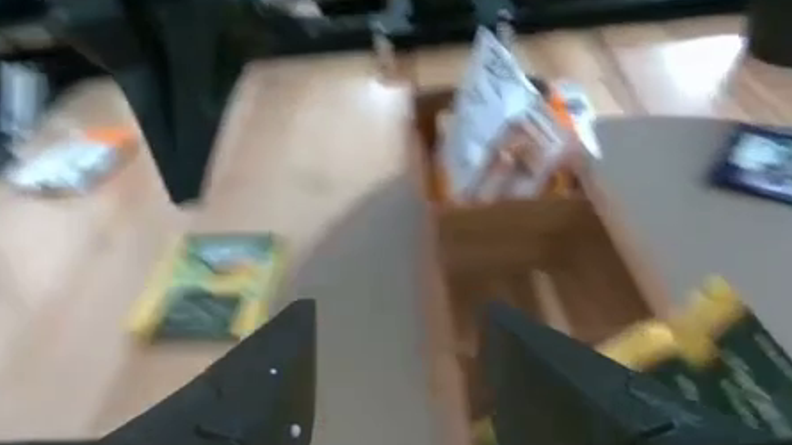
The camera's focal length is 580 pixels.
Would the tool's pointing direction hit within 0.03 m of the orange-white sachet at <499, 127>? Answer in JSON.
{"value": false}
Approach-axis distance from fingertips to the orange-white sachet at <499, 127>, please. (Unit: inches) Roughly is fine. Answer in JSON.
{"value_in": 5}
